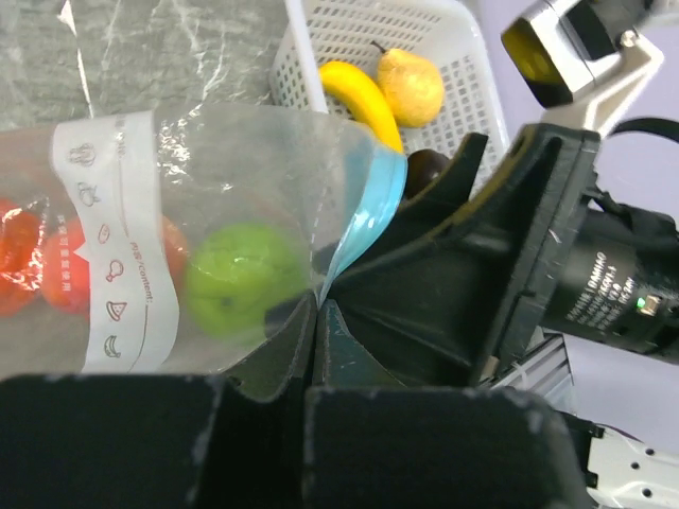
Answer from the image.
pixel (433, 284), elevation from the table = 23.2 centimeters
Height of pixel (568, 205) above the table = 27.7 centimeters
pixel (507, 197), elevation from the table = 26.0 centimeters
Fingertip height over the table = 20.5 centimeters
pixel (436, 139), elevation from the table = 3.0 centimeters
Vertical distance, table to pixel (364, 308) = 21.1 centimeters
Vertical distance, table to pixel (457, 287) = 23.8 centimeters
